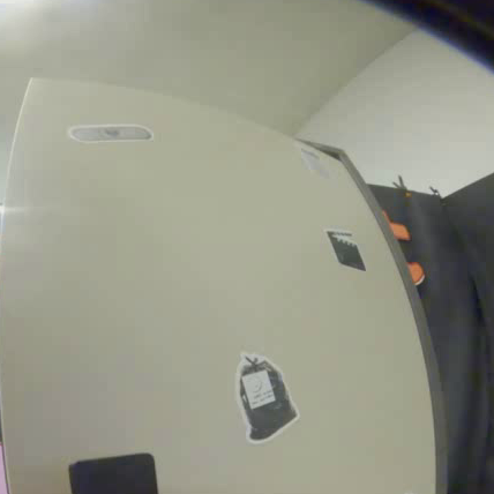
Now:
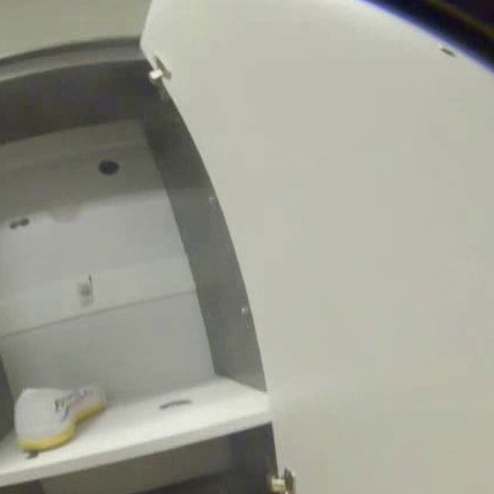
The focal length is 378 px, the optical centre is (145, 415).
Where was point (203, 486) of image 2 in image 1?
out of view
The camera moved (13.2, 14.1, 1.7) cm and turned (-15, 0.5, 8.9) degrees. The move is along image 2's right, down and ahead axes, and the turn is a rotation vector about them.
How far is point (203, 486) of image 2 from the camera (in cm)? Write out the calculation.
Match in image 1: out of view, so can't triangulate
Estimated depth ≈ 60.3 cm
